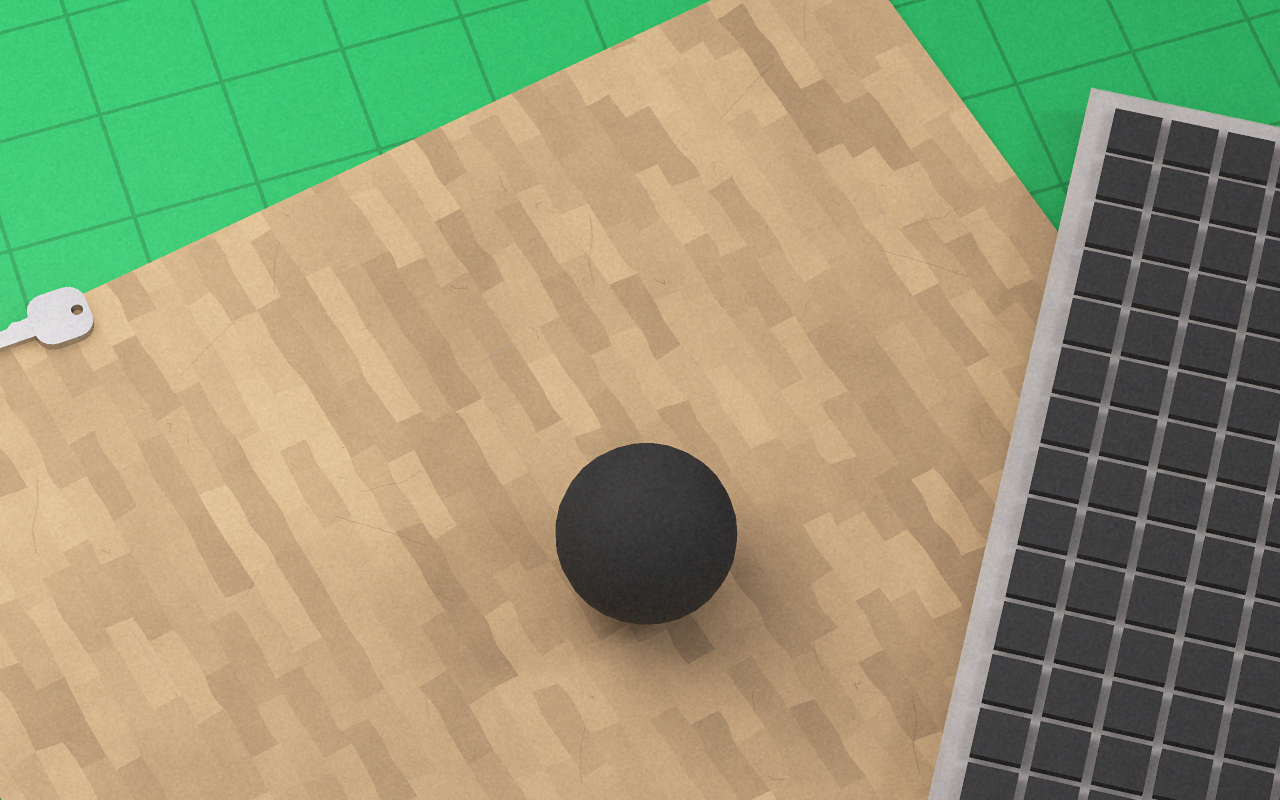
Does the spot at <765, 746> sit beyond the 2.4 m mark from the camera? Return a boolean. False
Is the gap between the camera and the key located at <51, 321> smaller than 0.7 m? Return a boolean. False
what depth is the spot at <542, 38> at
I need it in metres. 1.52
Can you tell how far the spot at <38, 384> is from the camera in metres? 1.45
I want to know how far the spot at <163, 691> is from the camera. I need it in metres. 1.40
